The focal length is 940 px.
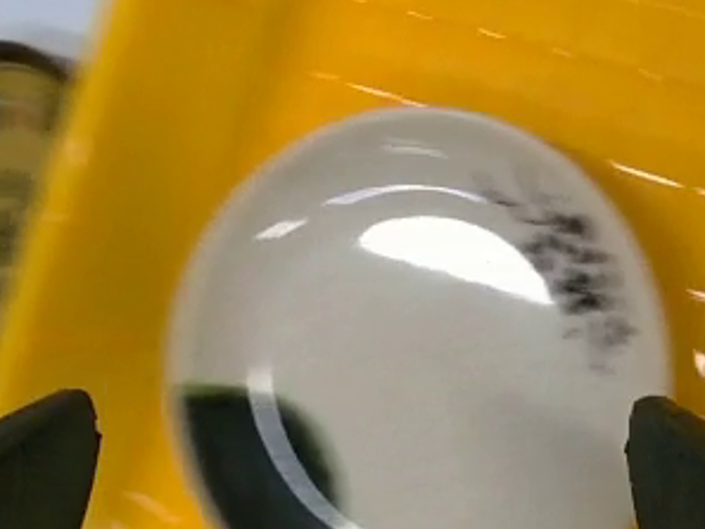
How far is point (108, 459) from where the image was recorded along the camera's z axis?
0.331 meters

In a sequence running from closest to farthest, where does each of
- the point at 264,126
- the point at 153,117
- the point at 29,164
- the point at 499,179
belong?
the point at 499,179 → the point at 153,117 → the point at 264,126 → the point at 29,164

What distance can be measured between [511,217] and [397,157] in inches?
1.62

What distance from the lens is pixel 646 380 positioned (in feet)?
0.783

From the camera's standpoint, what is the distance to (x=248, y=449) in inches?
11.66

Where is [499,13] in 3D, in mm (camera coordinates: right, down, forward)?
(46, -78, 288)

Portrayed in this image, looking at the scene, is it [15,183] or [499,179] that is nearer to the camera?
[499,179]

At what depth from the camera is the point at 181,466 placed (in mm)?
328

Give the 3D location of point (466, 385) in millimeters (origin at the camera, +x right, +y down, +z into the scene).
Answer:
(34, 36, 273)

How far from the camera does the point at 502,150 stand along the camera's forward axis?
266 mm

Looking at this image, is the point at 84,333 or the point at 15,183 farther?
the point at 15,183

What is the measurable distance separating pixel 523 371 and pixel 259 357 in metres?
0.088

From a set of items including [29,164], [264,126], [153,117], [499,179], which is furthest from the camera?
[29,164]

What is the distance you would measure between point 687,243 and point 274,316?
130mm

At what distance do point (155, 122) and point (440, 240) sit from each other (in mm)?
100

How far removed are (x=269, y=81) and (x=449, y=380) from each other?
12.3cm

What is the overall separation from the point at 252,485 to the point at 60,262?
3.61 inches

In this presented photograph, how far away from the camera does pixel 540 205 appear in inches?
10.28

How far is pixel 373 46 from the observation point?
30.8 cm

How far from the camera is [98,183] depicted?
0.296 metres

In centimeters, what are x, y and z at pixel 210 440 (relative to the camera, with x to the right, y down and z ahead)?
(-4.5, 5.6, 29.7)

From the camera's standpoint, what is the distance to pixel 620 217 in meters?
0.265

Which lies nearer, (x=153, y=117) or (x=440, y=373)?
(x=440, y=373)
